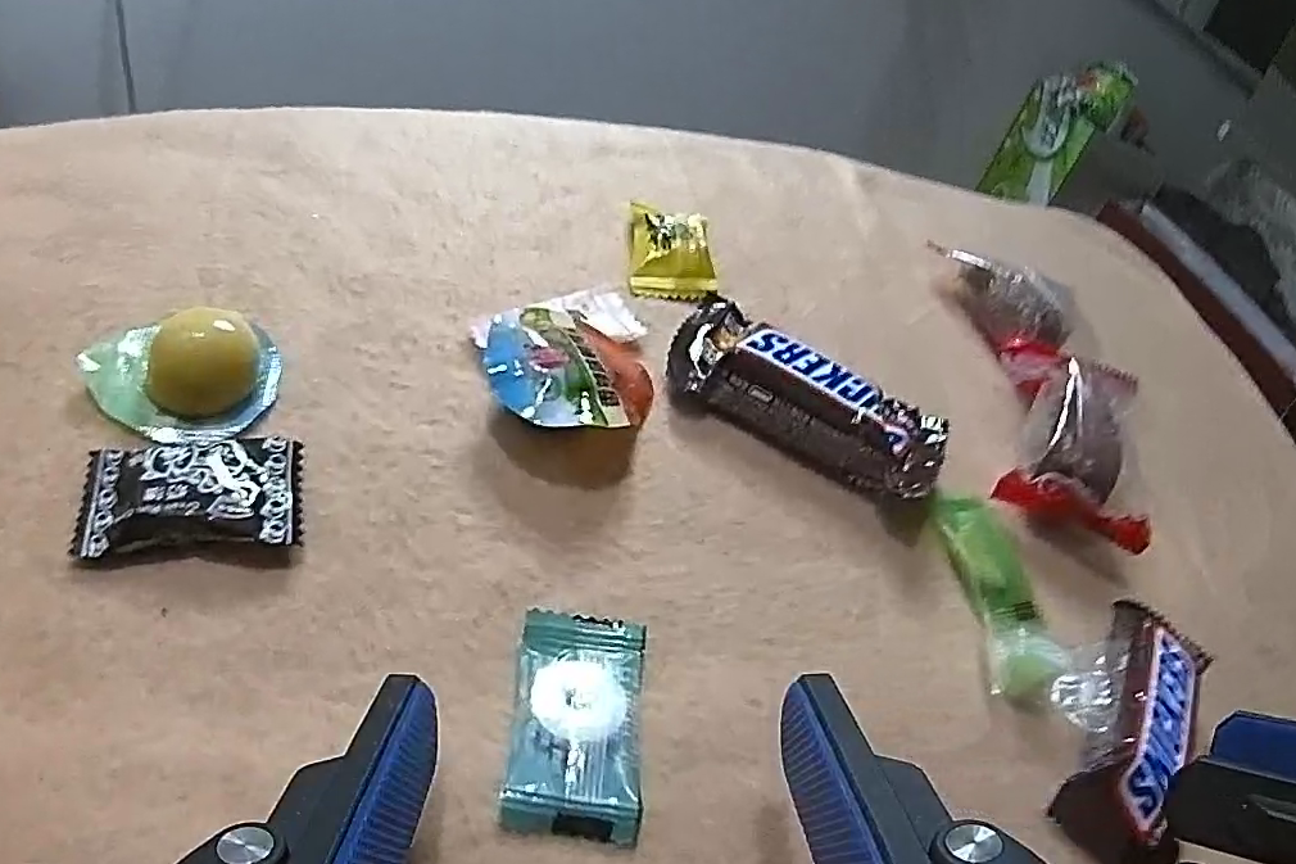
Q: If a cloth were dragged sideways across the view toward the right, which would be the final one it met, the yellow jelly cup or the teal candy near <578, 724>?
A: the teal candy
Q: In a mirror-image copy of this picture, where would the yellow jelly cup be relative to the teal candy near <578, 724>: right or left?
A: right
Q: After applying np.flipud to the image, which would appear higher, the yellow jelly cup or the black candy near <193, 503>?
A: the black candy
